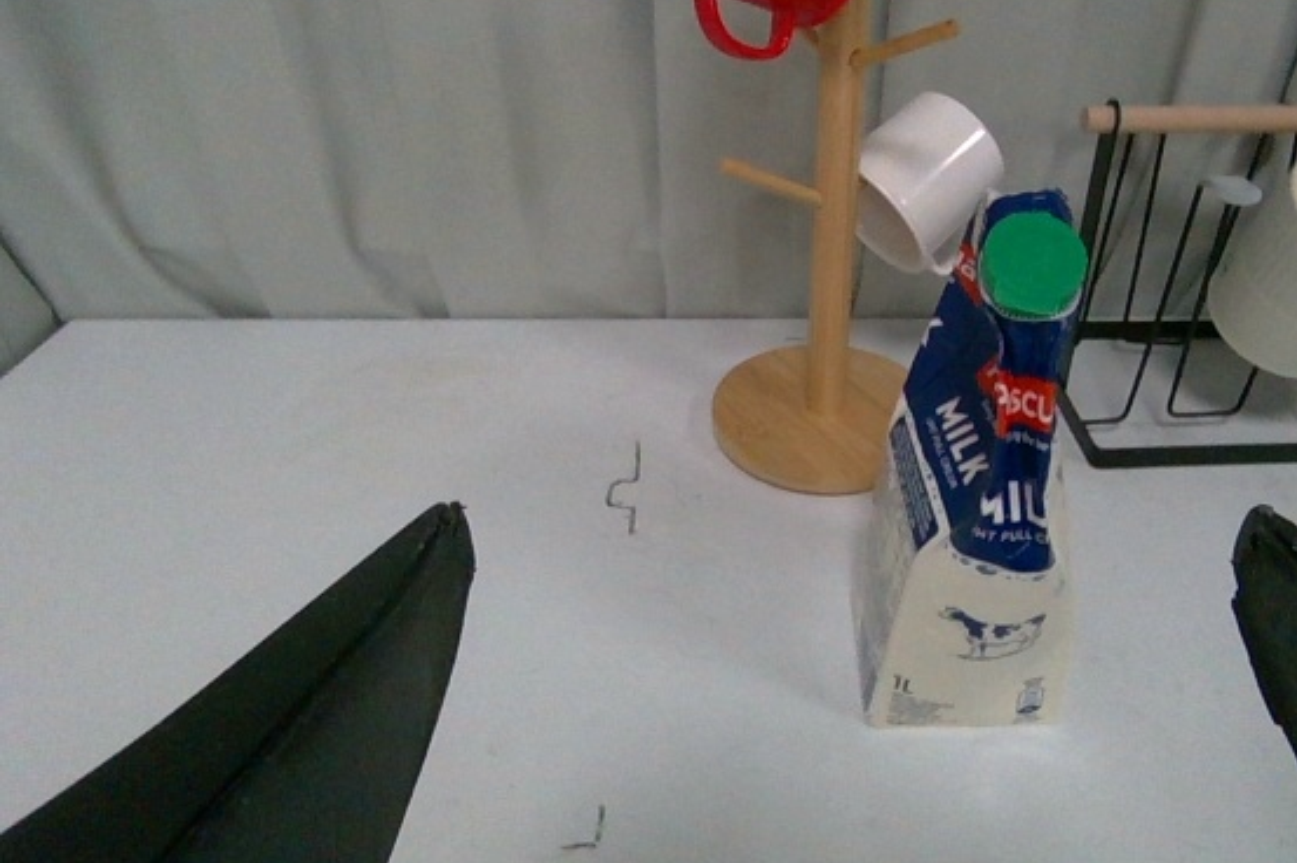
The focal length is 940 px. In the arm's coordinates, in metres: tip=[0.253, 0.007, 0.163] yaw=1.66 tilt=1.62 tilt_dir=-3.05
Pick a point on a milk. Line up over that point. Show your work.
Milk: pixel (974, 512)
Going straight down, the gripper lands: below the image
Gap right in the image ≈ 0.065 m
Gap up in the image ≈ 0.151 m
Image right, in the arm's axes = (cos(yaw), sin(yaw)) = (cos(1.66), sin(1.66)) = (-0.089, 0.996)
Image up, in the arm's axes = (-sin(yaw), cos(yaw)) = (-0.996, -0.089)
Move = gap right * image right + gap up * image up = 0.065 * (-0.089, 0.996) + 0.151 * (-0.996, -0.089) = (-0.156, 0.051) m
Target = tip + move = (0.253, 0.007) + (-0.156, 0.051) = (0.097, 0.058) m
Length of the move = sqrt((-0.156)^2 + 0.051^2) = 0.164 m
Lined up before the move (within 0.02 m)? 0.164 >= 0.02, so no
